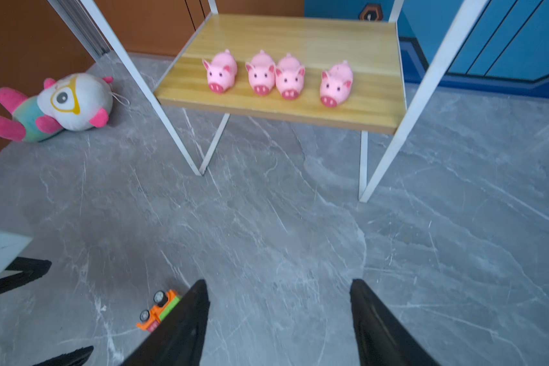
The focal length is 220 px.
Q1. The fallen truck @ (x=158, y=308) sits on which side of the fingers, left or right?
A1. left

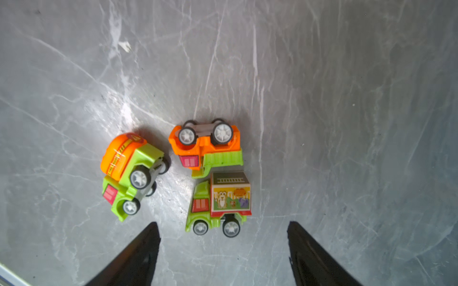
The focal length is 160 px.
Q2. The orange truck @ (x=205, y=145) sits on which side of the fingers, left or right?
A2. left

